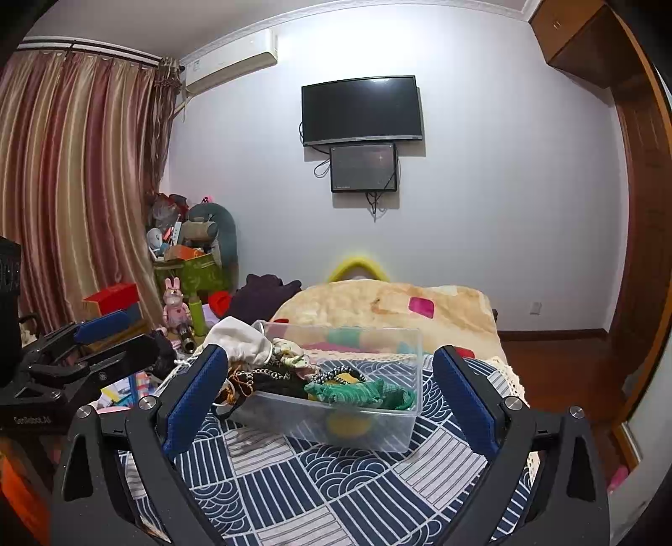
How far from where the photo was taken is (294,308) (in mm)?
830

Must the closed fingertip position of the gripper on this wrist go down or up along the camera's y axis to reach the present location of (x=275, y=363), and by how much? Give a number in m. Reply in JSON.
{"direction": "down", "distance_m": 0.060}

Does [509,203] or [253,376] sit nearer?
[253,376]

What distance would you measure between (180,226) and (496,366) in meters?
1.985

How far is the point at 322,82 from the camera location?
1354 mm

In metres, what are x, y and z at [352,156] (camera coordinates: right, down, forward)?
(0.140, -0.715, 1.393)

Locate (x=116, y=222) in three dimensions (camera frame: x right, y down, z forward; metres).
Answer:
(-1.471, -0.391, 1.332)

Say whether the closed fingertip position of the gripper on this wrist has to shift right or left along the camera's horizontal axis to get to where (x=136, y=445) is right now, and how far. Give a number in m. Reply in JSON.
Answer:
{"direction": "left", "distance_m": 0.054}

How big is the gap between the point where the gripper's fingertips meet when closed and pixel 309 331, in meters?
0.262

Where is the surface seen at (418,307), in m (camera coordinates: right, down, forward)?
(0.283, 0.088, 0.781)

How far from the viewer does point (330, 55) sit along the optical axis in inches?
50.07

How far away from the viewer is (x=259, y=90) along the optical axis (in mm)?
1470

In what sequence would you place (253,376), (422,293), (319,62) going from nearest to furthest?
(253,376) → (422,293) → (319,62)

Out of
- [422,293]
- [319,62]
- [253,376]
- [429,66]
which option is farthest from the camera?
[319,62]

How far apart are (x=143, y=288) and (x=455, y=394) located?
198.3 centimetres

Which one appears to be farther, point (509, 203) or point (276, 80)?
point (276, 80)

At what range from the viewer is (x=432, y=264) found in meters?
1.514

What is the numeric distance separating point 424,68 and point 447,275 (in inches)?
53.24

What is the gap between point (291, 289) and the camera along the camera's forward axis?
992 mm

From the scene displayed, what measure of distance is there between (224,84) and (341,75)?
963mm

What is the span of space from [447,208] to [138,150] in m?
2.290

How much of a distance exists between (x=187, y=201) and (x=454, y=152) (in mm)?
2021

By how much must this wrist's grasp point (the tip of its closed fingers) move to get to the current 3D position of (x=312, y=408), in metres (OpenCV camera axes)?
(-0.016, 0.087, 0.097)

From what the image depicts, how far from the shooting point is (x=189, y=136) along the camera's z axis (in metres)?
1.724

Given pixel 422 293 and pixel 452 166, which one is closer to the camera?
pixel 422 293

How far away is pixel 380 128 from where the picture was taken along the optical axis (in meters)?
1.305

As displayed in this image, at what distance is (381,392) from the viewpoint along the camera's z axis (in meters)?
0.222
